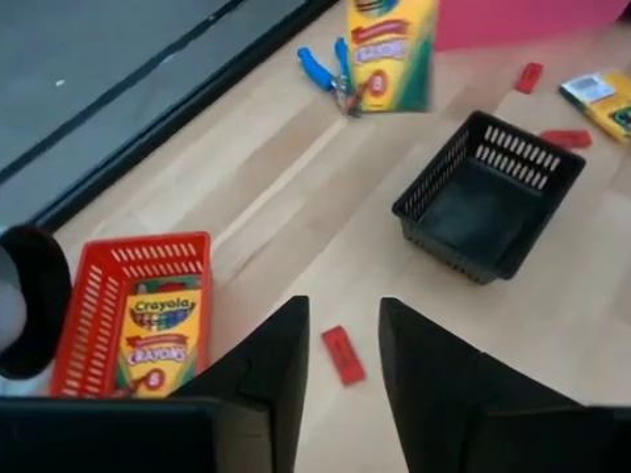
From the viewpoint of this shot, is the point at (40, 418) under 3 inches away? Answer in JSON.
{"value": true}
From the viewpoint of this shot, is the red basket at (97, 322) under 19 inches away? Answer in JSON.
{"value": true}
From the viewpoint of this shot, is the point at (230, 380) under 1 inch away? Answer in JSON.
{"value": false}
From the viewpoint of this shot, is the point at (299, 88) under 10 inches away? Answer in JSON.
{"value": false}
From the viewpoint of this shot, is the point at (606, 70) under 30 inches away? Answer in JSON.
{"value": true}
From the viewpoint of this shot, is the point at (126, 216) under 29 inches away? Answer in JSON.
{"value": true}
